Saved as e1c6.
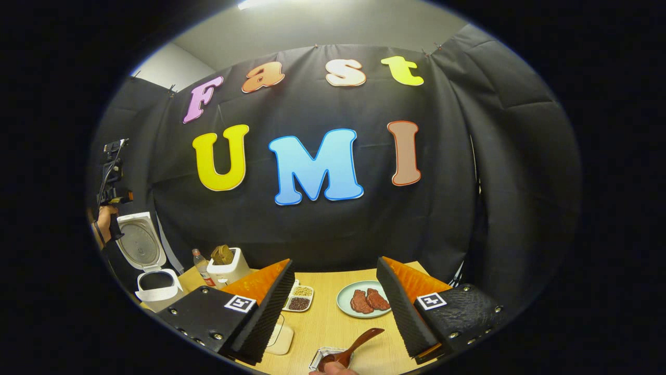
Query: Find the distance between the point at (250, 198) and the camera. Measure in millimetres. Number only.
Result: 593
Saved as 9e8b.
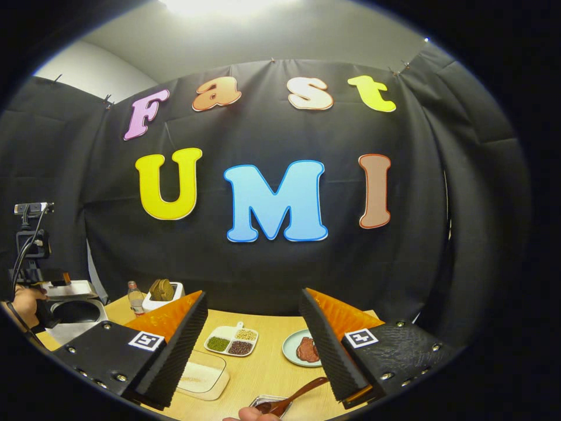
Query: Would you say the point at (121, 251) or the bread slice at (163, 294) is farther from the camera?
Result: point at (121, 251)
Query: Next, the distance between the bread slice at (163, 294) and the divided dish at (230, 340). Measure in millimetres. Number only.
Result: 263
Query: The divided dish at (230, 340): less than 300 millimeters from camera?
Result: No.
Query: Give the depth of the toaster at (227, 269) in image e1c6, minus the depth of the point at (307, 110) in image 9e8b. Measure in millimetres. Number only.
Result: -255
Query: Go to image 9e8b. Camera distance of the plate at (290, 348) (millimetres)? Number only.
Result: 386
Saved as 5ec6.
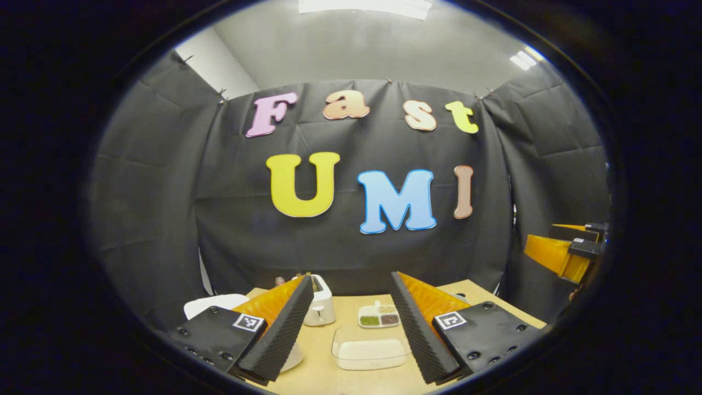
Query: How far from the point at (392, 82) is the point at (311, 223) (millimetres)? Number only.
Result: 1068
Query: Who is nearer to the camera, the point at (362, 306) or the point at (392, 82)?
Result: point at (362, 306)
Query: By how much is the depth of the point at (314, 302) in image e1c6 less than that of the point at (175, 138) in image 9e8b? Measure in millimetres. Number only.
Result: 222
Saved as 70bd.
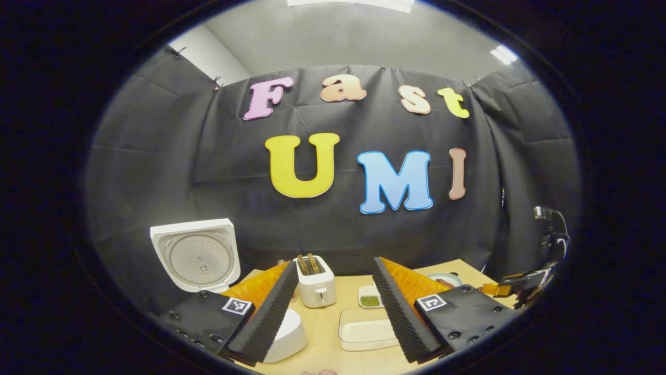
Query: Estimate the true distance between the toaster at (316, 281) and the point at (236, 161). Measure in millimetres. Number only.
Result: 755
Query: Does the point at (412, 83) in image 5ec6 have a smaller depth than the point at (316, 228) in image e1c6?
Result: No.
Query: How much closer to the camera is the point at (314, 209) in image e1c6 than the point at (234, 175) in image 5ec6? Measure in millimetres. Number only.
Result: 185
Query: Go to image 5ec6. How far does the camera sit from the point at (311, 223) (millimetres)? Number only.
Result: 804
